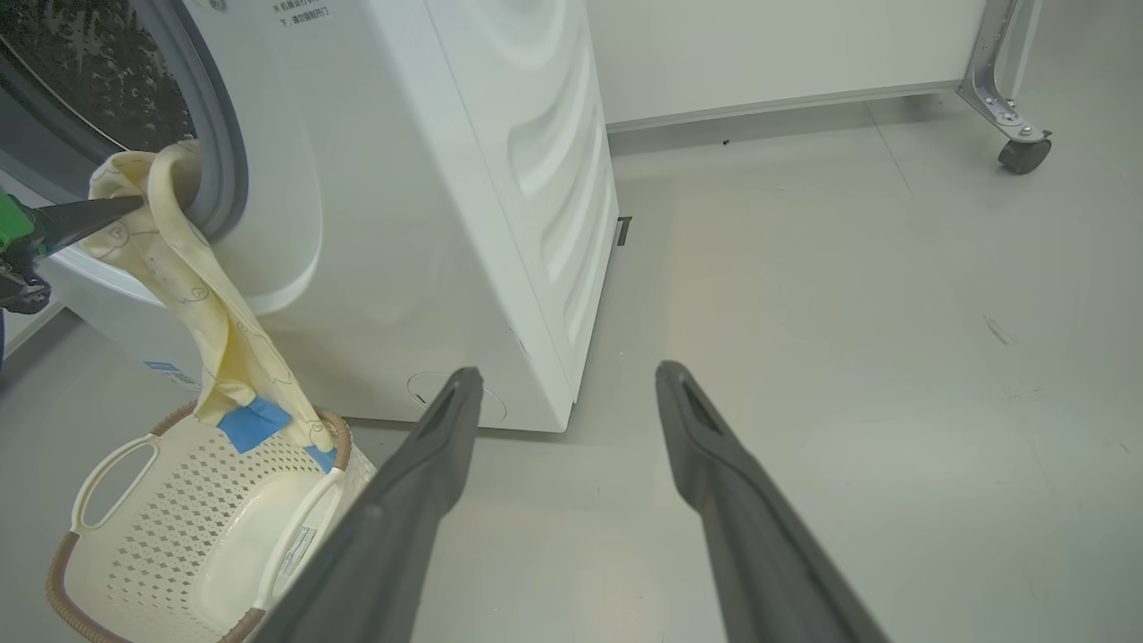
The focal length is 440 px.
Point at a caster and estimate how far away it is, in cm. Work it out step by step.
Location: (1022, 154)
Endpoints: (998, 158), (1046, 156)
Span in pixels = √((1046 - 998)² + (158 - 156)²) = 48 px
Actual span ≈ 6.8 cm
Depth = focal length × actual span / span in pixels = 440 × 6.8 / 48 = 62.3 cm
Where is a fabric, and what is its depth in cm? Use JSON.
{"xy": [148, 244], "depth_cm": 36.5}
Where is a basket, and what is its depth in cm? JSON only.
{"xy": [172, 572], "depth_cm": 48.0}
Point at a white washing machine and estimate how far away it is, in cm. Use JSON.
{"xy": [403, 211], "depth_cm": 28.8}
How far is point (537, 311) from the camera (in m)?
0.412
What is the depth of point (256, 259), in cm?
39.0
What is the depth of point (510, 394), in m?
0.446
